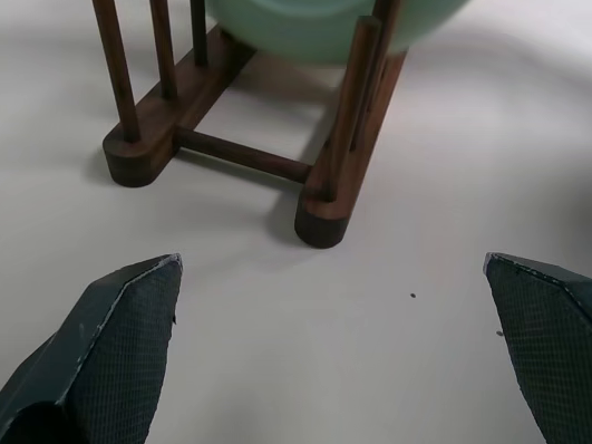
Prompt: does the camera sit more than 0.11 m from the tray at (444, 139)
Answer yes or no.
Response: I don't see the tray anywhere in the frame.

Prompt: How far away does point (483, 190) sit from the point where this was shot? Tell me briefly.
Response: Point (483, 190) sits about 0.232 m away.

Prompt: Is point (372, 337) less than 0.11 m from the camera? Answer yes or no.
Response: no

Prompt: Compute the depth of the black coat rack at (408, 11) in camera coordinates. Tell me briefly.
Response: There isn't a black coat rack in this view.

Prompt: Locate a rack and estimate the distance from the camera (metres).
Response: (239, 157), 0.213 m

